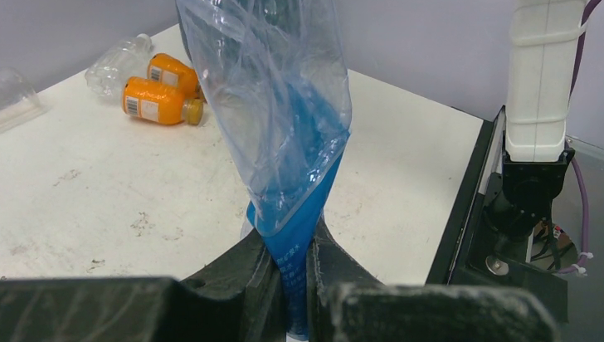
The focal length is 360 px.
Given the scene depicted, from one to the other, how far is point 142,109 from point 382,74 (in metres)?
0.50

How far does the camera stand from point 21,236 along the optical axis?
1.440ft

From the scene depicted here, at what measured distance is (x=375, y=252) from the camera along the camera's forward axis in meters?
0.47

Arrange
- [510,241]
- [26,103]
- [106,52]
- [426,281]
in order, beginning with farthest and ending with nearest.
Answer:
1. [106,52]
2. [26,103]
3. [510,241]
4. [426,281]

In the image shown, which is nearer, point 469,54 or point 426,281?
point 426,281

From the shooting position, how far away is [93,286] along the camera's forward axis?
34 millimetres

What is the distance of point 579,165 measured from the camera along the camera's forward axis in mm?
619

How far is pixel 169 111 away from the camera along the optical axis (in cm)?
57.5

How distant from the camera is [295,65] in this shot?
9.7 centimetres

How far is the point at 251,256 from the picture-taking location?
3.65 inches

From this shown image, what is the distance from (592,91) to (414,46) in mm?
324

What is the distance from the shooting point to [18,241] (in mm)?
434

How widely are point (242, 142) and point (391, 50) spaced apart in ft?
2.43

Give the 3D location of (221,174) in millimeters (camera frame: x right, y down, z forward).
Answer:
(-119, 6, 536)

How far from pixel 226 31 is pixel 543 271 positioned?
1.741 feet

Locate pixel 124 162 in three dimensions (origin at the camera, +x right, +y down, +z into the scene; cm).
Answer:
(-26.4, -1.3, 53.7)

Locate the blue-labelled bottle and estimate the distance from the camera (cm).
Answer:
(119, 65), 64.7 cm

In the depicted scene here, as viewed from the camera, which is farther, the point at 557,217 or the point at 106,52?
the point at 106,52
